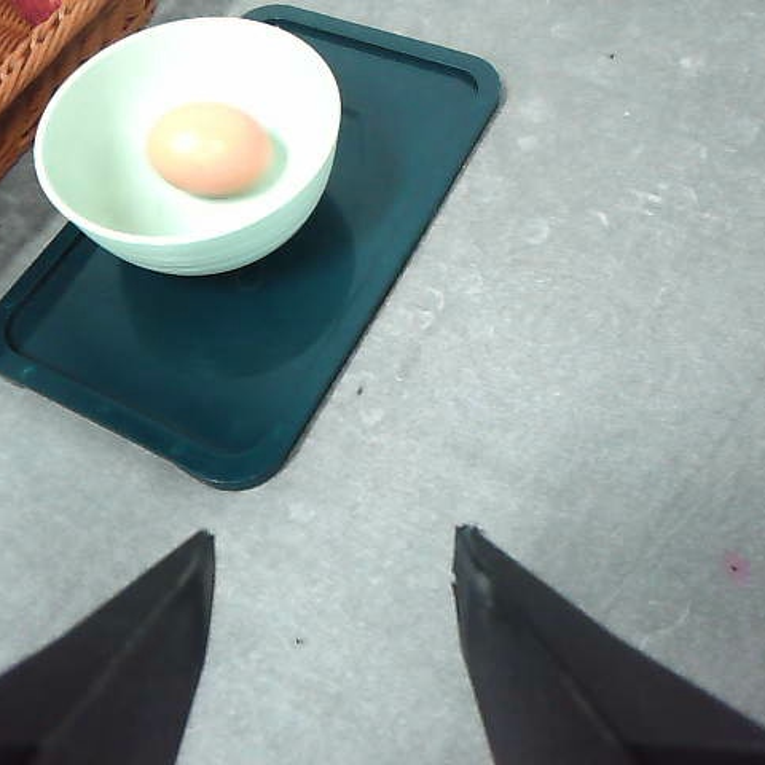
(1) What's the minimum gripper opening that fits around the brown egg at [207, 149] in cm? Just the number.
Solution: 5.3
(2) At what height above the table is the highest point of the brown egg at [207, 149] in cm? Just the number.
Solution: 4.5
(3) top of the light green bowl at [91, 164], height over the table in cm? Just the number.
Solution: 6.8
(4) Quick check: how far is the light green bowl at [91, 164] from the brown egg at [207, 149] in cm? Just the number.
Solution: 5.3
